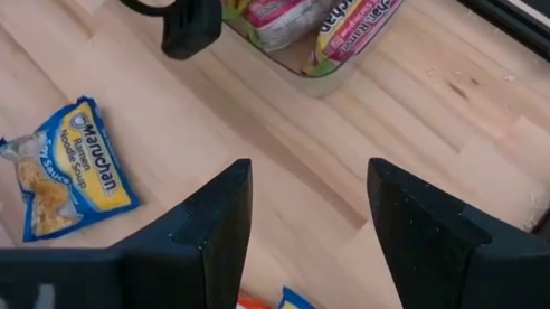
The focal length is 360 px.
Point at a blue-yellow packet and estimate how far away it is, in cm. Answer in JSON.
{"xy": [75, 189], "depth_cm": 37.4}
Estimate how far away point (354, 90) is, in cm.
39.9
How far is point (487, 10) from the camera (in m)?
0.39
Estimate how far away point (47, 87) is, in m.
0.46
